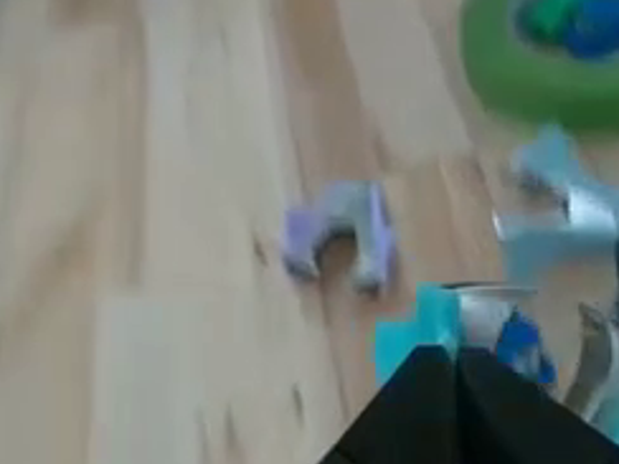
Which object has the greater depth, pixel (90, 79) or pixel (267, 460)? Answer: Pixel (90, 79), it's more distant.
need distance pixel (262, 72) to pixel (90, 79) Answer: Estimated: 102 millimetres.
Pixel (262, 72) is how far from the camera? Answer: About 441 millimetres from the camera.
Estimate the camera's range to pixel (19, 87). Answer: Approximately 483 millimetres.
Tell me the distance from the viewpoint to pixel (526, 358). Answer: I'd say 272 millimetres.
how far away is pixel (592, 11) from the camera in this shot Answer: About 381 millimetres from the camera.
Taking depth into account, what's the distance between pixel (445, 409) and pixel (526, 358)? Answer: My estimate is 199 millimetres.
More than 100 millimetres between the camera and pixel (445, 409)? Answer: no
